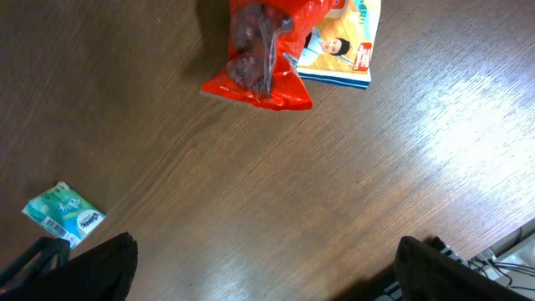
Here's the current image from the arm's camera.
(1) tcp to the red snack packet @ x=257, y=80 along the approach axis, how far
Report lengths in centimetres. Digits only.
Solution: 16.7
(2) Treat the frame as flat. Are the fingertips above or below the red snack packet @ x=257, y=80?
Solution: below
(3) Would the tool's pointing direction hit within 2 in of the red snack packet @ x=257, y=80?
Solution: yes
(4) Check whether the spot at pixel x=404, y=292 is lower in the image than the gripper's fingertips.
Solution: yes
